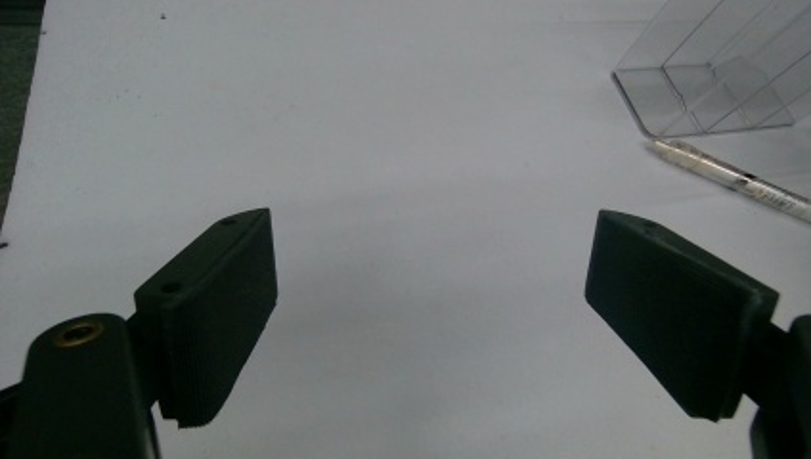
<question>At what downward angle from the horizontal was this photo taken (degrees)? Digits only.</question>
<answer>64</answer>
